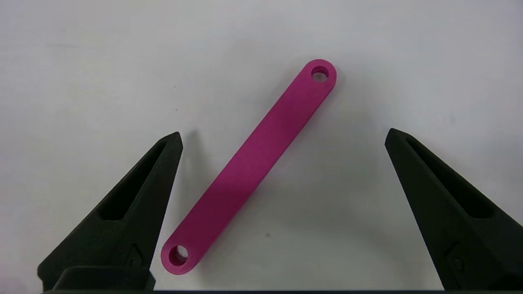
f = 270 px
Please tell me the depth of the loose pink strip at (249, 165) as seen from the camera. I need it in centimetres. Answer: About 12.9 cm.
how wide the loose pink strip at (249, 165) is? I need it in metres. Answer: Just about 0.018 m.
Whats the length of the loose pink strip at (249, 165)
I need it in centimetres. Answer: around 12.8 cm
